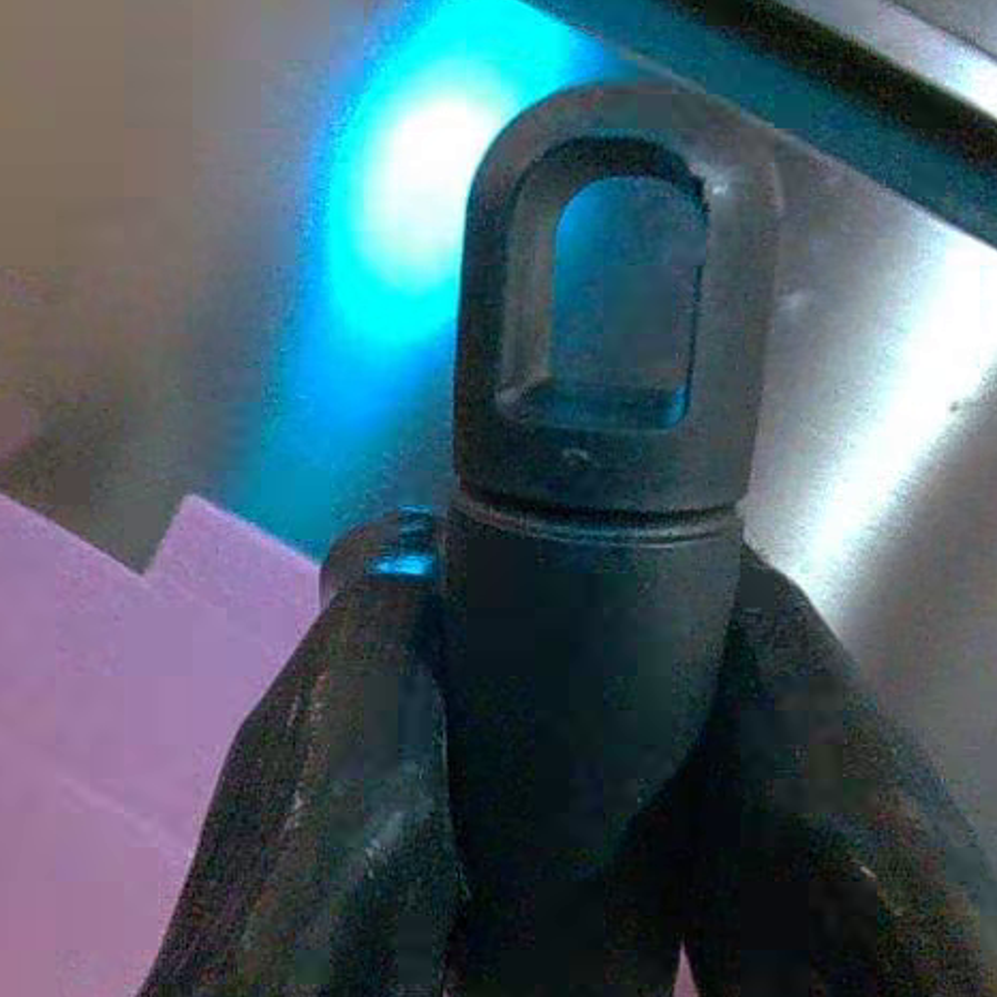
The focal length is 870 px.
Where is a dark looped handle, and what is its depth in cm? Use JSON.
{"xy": [610, 450], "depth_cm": 6.0}
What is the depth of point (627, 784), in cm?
6.5
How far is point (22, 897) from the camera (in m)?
0.297
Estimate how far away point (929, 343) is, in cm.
28.3
